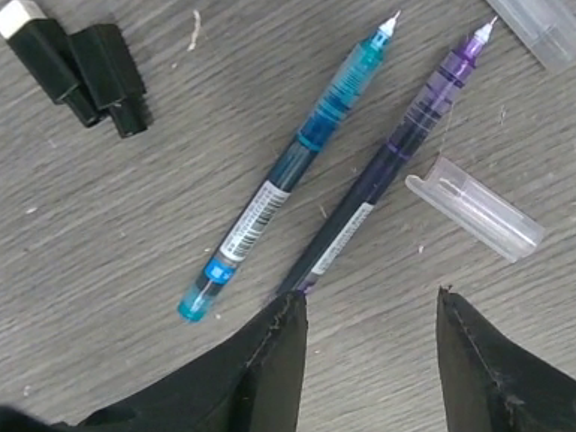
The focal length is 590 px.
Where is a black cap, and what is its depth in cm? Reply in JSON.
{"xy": [108, 71], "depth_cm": 17.4}
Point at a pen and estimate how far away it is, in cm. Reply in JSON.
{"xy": [358, 68], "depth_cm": 16.9}
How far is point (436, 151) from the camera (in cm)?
18.3
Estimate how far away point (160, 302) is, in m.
0.210
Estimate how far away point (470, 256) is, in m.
0.192
